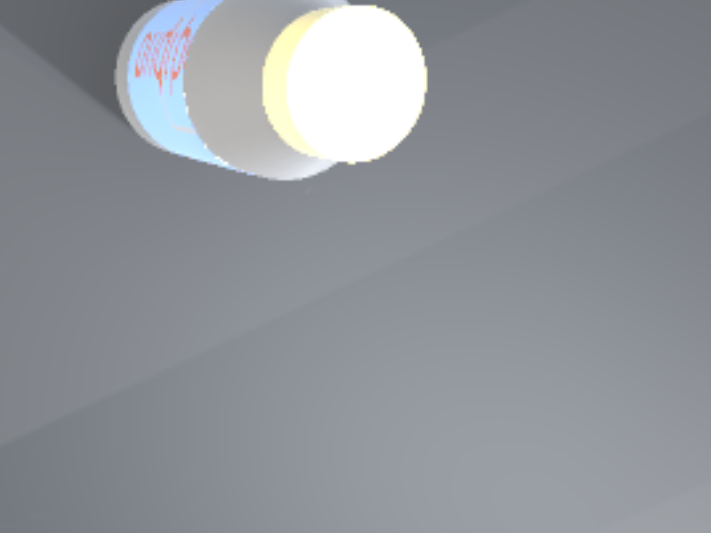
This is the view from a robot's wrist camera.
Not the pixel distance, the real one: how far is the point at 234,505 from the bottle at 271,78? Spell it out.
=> eighteen centimetres
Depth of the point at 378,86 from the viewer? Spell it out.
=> twenty-three centimetres
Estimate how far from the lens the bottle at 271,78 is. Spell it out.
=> twenty-two centimetres
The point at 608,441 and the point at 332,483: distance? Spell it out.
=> eleven centimetres
